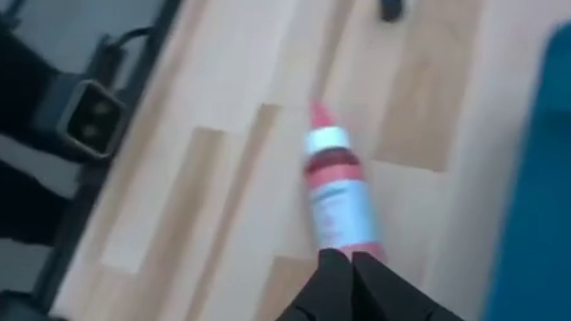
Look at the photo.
The picture puts the spot at (x=37, y=294) at a depth of 0.299 m.
When the spot at (x=326, y=221) and the spot at (x=129, y=263) are compared by distance to the camera, the closer is the spot at (x=326, y=221).
Of the two, the spot at (x=19, y=304) and the spot at (x=263, y=13), the farther is the spot at (x=263, y=13).
The straight-line distance between the spot at (x=19, y=304) and the spot at (x=419, y=108) is 0.297 m.
In camera coordinates, the spot at (x=419, y=108) has a depth of 0.279 m.
